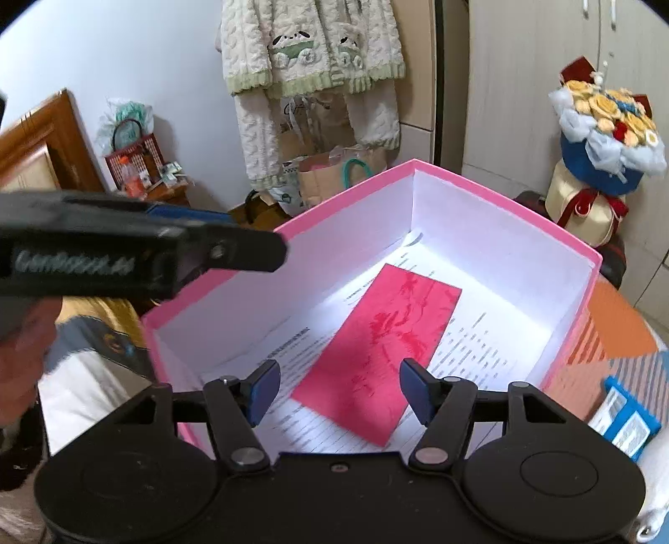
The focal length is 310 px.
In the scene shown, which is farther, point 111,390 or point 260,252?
point 111,390

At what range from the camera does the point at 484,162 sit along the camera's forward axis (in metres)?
0.809

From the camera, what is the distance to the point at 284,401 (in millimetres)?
252

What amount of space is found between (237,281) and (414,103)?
1.043 m

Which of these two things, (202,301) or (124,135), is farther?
(124,135)

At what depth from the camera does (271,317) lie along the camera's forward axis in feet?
0.930

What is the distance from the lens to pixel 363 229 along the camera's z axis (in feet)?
0.990

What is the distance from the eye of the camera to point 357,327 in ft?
0.965

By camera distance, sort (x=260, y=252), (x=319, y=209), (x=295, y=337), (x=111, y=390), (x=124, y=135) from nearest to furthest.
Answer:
(x=260, y=252) → (x=319, y=209) → (x=295, y=337) → (x=111, y=390) → (x=124, y=135)

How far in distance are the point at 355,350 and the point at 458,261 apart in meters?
0.150

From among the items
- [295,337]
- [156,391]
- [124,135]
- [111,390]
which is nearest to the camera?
[156,391]

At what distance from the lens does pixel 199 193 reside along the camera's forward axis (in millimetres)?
1382

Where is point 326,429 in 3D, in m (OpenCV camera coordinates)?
(-0.009, 0.106, 0.233)

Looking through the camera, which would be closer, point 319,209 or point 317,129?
point 319,209

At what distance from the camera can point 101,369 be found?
603mm

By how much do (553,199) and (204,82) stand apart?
1.395 m

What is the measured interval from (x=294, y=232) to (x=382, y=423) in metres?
0.168

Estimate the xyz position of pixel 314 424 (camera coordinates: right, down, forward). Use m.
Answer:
(-0.019, 0.104, 0.237)

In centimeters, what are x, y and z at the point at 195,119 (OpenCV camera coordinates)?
(-64.2, -79.5, 114.2)

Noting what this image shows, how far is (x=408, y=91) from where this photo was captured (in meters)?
0.922

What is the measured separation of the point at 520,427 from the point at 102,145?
4.708ft

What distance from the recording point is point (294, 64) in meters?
0.674

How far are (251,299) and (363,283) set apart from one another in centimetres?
12.8
